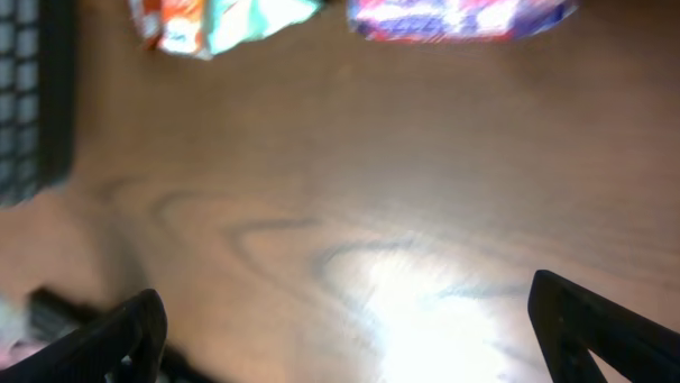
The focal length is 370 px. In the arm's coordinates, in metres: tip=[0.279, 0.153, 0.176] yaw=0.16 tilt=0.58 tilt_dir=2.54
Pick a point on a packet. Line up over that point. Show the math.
Packet: pixel (414, 10)
Going straight down, the gripper lands at: (448, 218)
Offset right in the image ~ -0.012 m
Offset up in the image ~ 0.129 m
Image right, in the arm's axes = (cos(yaw), sin(yaw)) = (cos(0.16), sin(0.16)) = (0.987, 0.159)
Image up, in the arm's axes = (-sin(yaw), cos(yaw)) = (-0.159, 0.987)
Move = offset right * image right + offset up * image up = -0.012 * (0.987, 0.159) + 0.129 * (-0.159, 0.987) = (-0.032, 0.125) m
New position = tip + move = (0.279, 0.153) + (-0.032, 0.125) = (0.247, 0.278) m
Length of the move = sqrt((-0.032)**2 + 0.125**2) = 0.129 m
Lined up before the move (within 0.02 m)? 0.129 >= 0.02, so no
